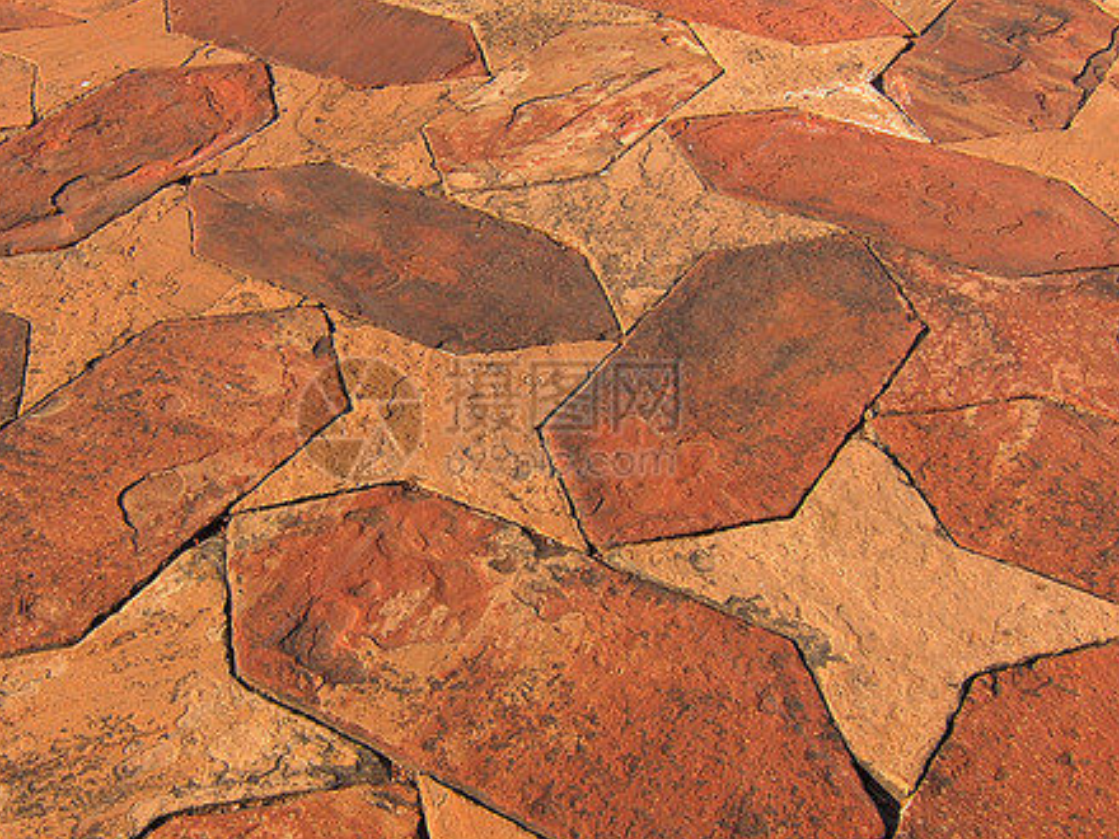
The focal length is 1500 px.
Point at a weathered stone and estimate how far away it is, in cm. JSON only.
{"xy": [545, 685], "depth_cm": 89.0}
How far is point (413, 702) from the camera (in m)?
0.885
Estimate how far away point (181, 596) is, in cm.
94.9
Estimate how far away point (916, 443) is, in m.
1.044
